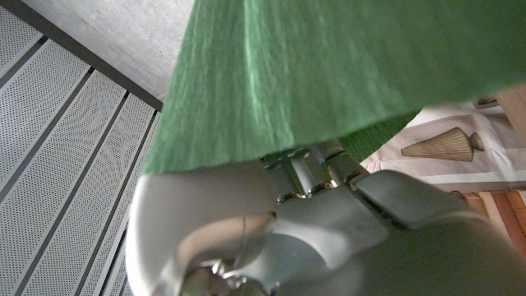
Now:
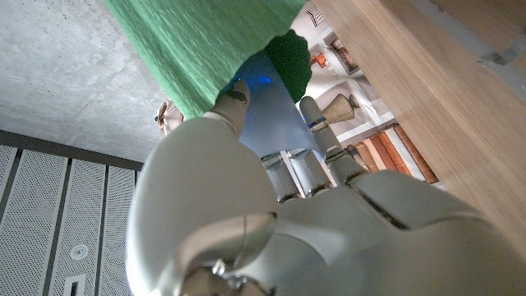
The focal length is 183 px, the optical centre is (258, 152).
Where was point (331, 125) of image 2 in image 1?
[432, 159]
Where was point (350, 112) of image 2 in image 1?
[467, 152]
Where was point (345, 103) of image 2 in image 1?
[462, 140]
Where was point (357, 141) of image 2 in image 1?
[468, 190]
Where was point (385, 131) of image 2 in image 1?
[518, 192]
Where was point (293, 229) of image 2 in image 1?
moved
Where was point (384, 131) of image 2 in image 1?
[517, 191]
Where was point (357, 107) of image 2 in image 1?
[480, 150]
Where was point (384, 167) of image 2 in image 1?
[505, 235]
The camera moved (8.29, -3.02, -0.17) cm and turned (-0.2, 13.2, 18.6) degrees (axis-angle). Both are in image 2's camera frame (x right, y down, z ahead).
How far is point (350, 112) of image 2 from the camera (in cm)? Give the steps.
Same point in image 1: (467, 152)
Lens distortion: small
Corrected for the turn = (467, 152) rotated by (0.2, -13.2, -18.6) degrees = (381, 103)
Shift in x = 381 - 350 = 31 px
Pixels from centre = 381 - 258 = 123 px
Depth = (focal length * move right - pixels from centre * move ahead) / shift = (183 * 8.29 - 123 * (-0.17)) / 31 = (1517.07 - (-20.91)) / 31 = 1537.98 / 31 = 49.6 cm
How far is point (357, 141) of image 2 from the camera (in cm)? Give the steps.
Same point in image 1: (468, 190)
Lens distortion: small
Corrected for the turn = (468, 190) rotated by (0.2, -13.2, -18.6) degrees = (391, 132)
Shift in x = 391 - 357 = 34 px
Pixels from centre = 391 - 258 = 133 px
Depth = (focal length * move right - pixels from centre * move ahead) / shift = (183 * 8.29 - 133 * (-0.17)) / 34 = (1517.07 - (-22.61)) / 34 = 1539.68 / 34 = 45.3 cm
